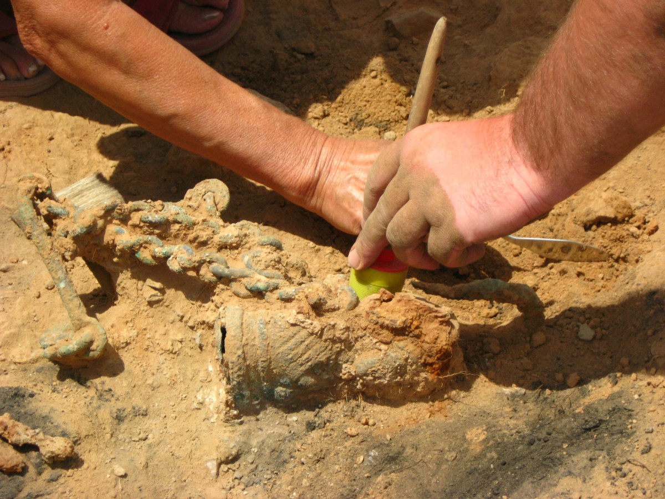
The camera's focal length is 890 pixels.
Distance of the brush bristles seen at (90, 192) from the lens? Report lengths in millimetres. 720 mm.
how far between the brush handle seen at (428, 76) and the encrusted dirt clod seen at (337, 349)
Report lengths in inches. 8 in.
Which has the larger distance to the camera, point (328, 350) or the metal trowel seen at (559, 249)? The metal trowel seen at (559, 249).
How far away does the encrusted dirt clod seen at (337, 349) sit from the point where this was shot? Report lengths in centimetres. 61 cm.
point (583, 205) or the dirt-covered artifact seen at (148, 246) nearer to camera The dirt-covered artifact seen at (148, 246).
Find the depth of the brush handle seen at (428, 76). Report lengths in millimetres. 622 mm.
